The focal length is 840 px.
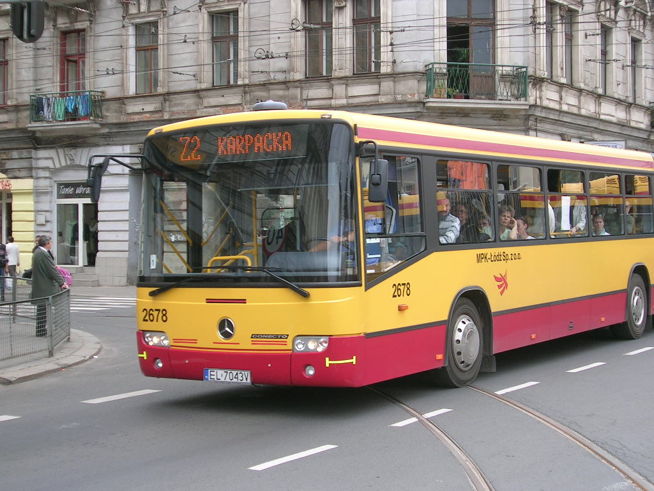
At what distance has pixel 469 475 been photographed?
19.4 feet

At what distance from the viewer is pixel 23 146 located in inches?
1206

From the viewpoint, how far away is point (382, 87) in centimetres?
2492

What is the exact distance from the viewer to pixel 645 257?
14148 mm

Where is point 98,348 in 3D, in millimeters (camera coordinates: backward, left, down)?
(-13820, 3788, 1696)

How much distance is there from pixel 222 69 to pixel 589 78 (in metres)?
12.6

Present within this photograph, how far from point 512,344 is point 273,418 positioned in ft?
12.2

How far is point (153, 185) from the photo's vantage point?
8.58m

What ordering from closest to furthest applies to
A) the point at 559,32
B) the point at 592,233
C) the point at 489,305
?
the point at 489,305
the point at 592,233
the point at 559,32

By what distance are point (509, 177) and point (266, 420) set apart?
4.62 meters

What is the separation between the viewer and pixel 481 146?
32.9 ft

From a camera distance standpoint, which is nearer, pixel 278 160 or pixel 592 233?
pixel 278 160

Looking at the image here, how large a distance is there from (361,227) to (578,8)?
919 inches

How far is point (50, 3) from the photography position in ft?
99.7

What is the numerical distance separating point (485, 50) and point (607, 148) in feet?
41.5

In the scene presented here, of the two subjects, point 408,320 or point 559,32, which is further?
point 559,32

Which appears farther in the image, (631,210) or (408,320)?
(631,210)

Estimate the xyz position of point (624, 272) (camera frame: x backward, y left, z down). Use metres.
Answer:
(-13.41, -4.77, 0.44)

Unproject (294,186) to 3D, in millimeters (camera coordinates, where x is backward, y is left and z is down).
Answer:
(-7766, 300, -549)

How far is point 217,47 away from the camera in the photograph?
27.9 m

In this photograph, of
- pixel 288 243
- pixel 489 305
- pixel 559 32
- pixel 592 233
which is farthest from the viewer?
pixel 559 32

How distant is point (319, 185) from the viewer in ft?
25.3

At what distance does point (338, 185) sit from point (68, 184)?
2468cm
